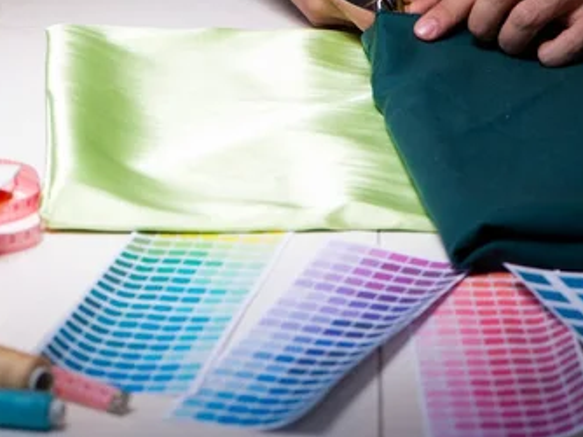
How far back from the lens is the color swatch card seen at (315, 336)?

1.100 metres

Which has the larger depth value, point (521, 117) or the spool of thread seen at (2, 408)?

point (521, 117)

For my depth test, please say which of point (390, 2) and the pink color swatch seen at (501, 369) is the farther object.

point (390, 2)

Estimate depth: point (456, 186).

1.241 metres

